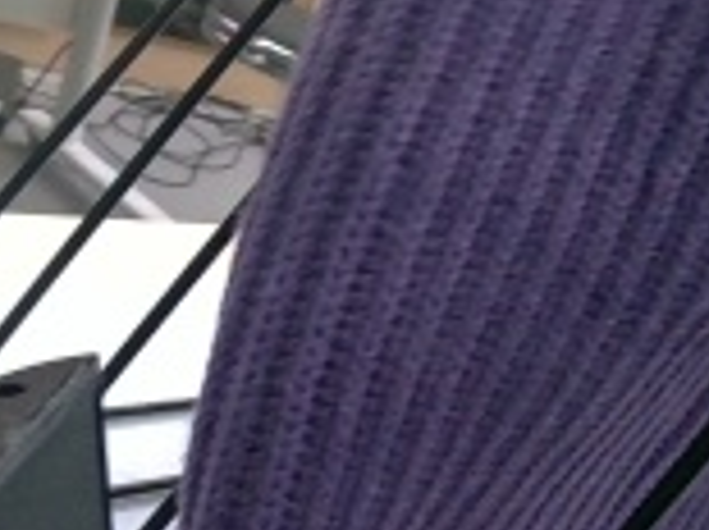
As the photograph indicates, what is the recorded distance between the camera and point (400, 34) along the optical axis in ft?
0.411

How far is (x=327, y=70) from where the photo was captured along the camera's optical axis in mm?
126

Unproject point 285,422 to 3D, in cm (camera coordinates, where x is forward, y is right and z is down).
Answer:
(12.0, -0.8, 1.9)

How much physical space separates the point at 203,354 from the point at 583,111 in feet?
0.747

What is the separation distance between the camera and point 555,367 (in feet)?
0.444

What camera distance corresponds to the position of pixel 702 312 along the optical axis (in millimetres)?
141

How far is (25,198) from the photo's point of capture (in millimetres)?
1900

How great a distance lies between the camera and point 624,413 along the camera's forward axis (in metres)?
0.145

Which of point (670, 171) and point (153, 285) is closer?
point (670, 171)

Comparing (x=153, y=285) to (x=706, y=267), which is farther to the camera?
(x=153, y=285)

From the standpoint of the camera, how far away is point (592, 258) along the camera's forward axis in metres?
0.133

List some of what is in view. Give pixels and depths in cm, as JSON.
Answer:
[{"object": "hat", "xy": [660, 171], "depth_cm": 13.4}]

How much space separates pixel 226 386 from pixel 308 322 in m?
0.013

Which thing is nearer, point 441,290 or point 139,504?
point 441,290

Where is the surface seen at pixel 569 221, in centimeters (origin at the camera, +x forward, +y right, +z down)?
(13.1, 2.8, -0.5)

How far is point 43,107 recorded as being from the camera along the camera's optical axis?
2257 mm

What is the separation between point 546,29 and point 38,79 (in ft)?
7.805
